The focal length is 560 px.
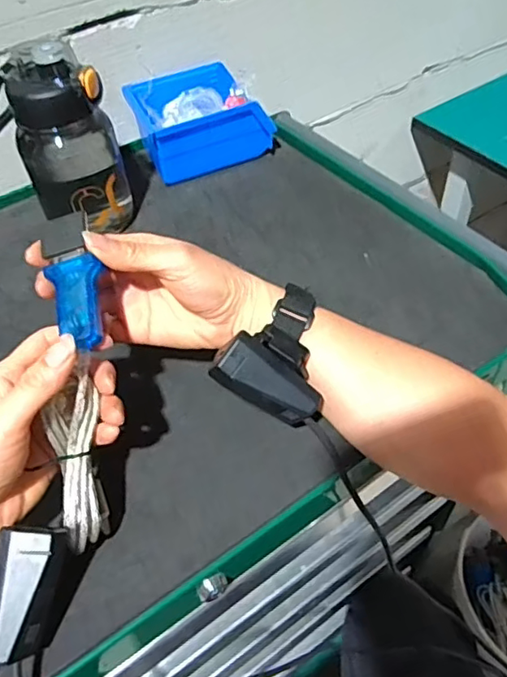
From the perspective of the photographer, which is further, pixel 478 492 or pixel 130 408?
pixel 130 408

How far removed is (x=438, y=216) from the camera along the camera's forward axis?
0.586m

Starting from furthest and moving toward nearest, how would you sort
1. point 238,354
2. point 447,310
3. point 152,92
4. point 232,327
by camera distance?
point 152,92 > point 447,310 > point 232,327 > point 238,354

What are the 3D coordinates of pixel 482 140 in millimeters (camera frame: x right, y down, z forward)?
(359, -309, 898)

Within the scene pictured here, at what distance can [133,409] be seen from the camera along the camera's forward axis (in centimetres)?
43.5

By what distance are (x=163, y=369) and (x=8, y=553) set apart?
7.70 inches

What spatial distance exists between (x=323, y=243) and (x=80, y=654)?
0.399 m

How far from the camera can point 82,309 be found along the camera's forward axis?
1.121ft

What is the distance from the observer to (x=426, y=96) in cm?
93.6

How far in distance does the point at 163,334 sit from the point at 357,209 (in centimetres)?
27.8

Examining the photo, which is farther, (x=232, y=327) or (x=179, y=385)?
(x=179, y=385)

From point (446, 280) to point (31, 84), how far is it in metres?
0.392

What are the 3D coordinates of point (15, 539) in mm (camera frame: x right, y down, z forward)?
(-130, 110, 303)

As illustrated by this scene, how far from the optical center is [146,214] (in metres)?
0.598

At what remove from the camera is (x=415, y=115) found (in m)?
0.945

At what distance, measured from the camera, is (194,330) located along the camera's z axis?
1.314ft

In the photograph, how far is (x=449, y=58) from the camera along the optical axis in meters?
0.923

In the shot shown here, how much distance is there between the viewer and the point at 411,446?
360 millimetres

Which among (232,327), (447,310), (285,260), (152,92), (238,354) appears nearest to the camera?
(238,354)

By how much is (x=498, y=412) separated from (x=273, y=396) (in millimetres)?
140

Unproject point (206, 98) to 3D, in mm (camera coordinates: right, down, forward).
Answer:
(-50, -257, 620)

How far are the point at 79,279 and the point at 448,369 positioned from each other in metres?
0.243

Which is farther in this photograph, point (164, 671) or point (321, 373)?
point (164, 671)
